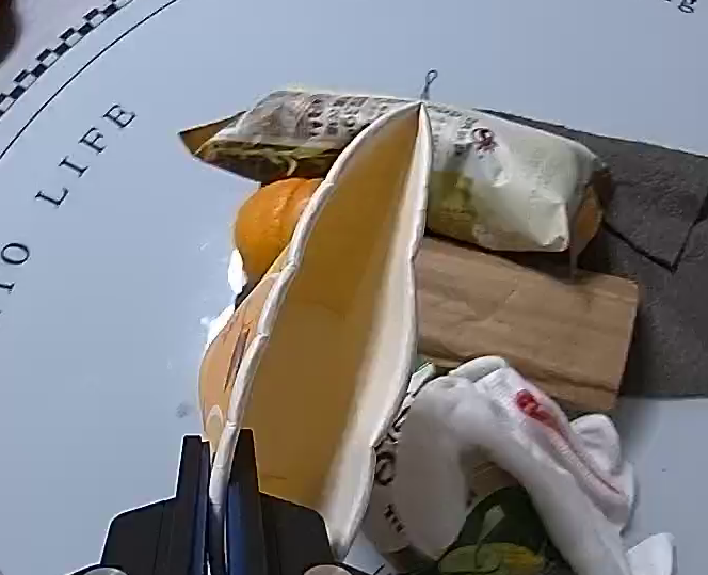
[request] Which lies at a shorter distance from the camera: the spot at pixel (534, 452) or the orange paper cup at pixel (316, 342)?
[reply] orange paper cup at pixel (316, 342)
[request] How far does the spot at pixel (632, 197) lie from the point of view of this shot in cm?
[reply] 27.7
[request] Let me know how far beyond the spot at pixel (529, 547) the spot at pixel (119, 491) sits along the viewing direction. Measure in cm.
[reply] 7.8
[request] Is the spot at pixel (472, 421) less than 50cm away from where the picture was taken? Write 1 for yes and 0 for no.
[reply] 1
